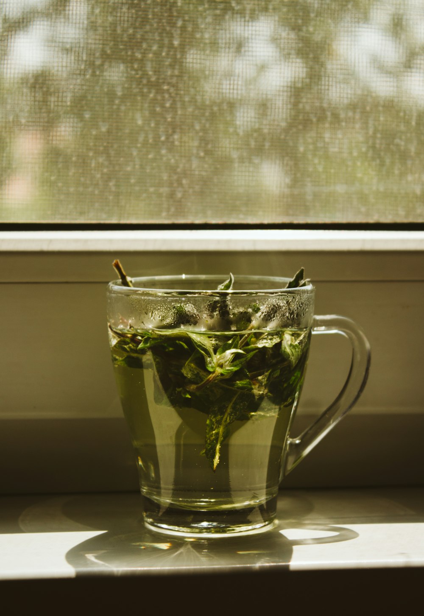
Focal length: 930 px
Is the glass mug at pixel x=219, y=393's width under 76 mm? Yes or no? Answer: No.
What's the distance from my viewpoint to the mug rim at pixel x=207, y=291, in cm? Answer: 37.0 cm.
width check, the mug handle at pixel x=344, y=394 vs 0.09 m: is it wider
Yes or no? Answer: No.
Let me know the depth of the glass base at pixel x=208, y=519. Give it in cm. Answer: 38.6 cm.
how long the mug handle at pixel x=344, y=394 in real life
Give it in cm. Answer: 7.4 cm.
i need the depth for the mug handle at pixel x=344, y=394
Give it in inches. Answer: 16.3 in.
